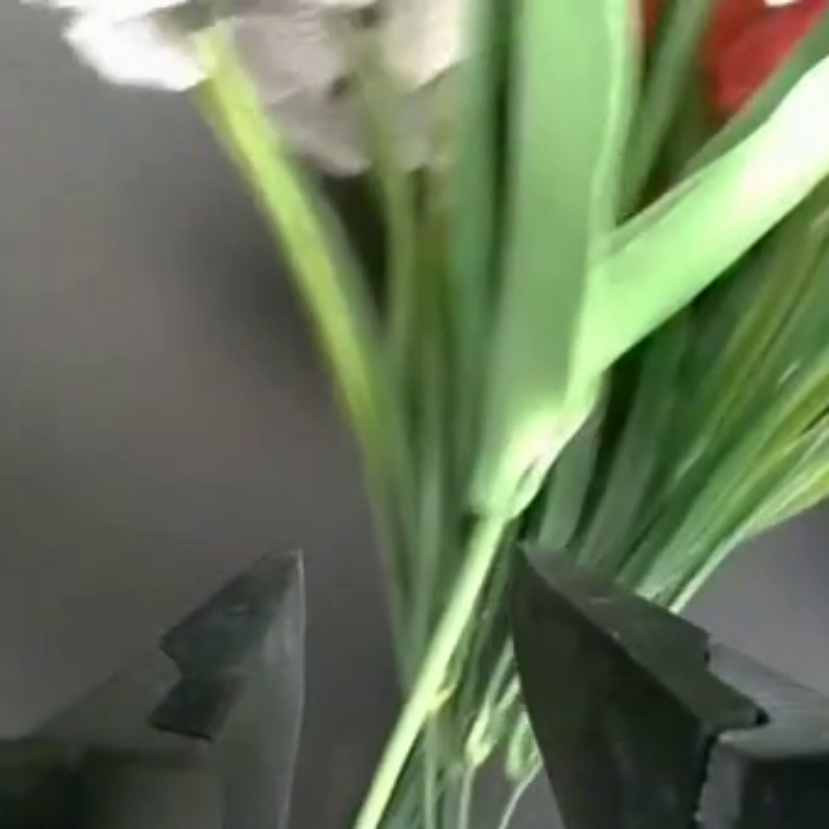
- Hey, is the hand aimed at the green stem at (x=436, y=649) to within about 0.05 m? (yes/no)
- Yes
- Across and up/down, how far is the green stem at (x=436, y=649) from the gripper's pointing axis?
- Right 0.004 m; down 0.024 m
